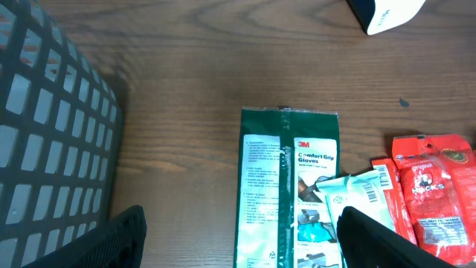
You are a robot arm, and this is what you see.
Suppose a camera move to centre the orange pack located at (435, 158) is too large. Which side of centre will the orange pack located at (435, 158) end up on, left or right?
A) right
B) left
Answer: B)
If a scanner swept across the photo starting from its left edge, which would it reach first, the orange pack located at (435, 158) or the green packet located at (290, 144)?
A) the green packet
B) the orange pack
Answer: A)
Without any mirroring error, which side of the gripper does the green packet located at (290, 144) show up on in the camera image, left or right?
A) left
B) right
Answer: B)
